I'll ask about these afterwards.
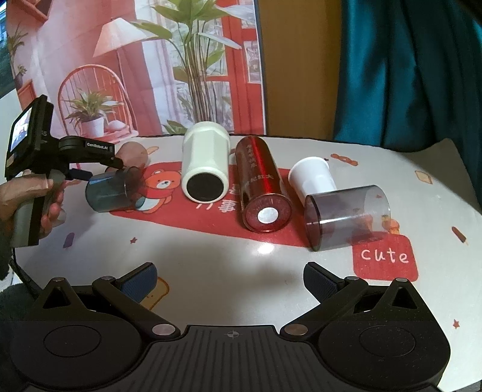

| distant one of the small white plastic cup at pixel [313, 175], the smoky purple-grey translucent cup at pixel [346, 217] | small white plastic cup |
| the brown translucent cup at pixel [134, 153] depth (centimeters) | 40.6 |
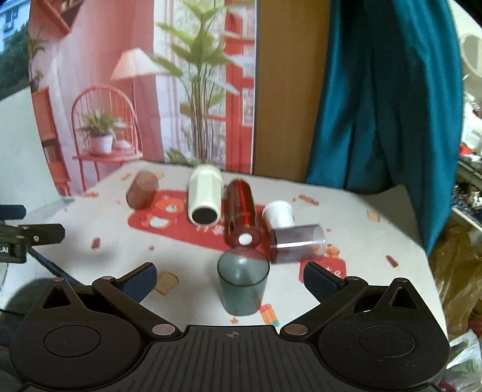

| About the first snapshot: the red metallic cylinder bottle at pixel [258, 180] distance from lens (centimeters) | 27.8 |
